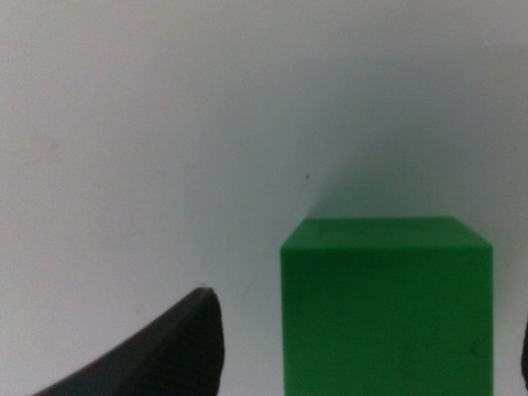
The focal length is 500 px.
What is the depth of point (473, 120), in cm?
16.1
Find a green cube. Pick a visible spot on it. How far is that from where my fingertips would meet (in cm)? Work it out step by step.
Where the fingertips would meet: pixel (368, 334), depth ≈ 11.9 cm
Green cube: pixel (387, 276), depth ≈ 11.7 cm
Ahead = object depth - fingertip depth = 11.7 - 11.9 = -0.2 cm
Right of the fingertips ≈ 0.4 cm
Down from the fingertips ≈ -1.4 cm
Distance = √(ahead² + right² + down²) = √((-0.2)² + 0.4² + (-1.4)²) = 1.5 cm
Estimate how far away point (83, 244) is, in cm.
16.7
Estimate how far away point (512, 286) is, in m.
0.16
